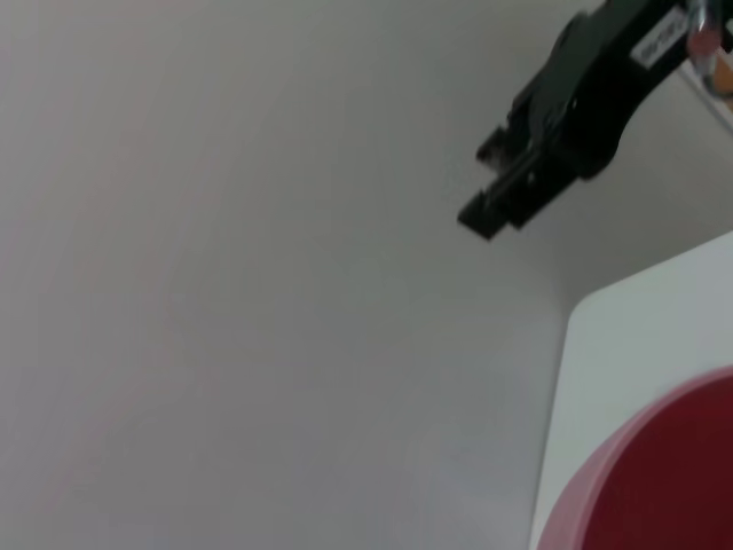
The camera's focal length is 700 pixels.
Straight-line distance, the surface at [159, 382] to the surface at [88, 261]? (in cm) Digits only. 8.8
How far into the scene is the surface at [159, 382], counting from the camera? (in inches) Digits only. 17.0
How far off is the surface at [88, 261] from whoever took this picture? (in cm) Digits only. 43.9
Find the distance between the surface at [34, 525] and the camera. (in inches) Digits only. 14.2
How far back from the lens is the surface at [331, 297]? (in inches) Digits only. 21.2
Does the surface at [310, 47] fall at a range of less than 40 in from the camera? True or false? true
